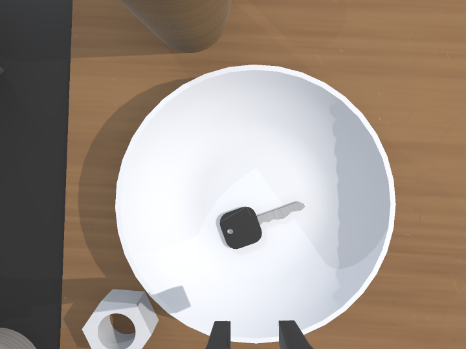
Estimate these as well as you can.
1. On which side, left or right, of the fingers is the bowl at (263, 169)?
right
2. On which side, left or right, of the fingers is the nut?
left
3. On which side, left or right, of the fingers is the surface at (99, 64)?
left
